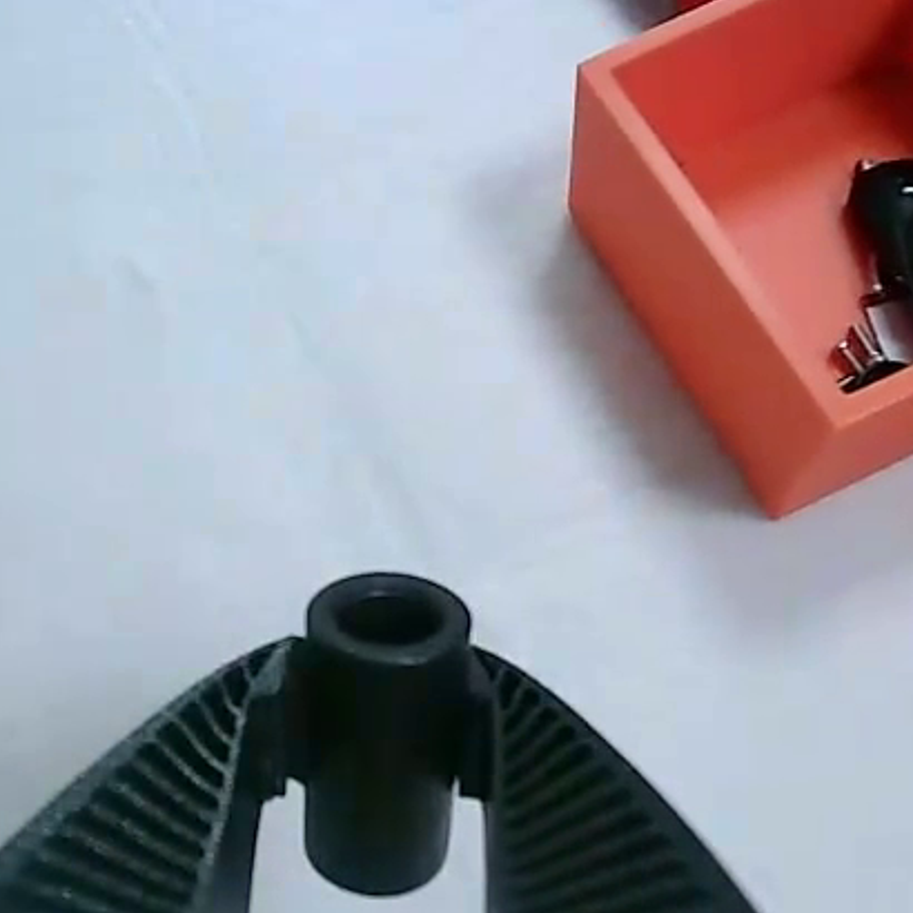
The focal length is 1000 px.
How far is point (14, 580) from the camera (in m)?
0.25
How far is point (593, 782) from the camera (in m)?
0.10
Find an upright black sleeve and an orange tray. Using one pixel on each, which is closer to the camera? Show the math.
Upright black sleeve: pixel (381, 769), depth: about 12.4 cm
Orange tray: pixel (684, 259), depth: about 21.8 cm
Comparison: 12.4 < 21.8
Closer to the camera: upright black sleeve
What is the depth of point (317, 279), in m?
0.27
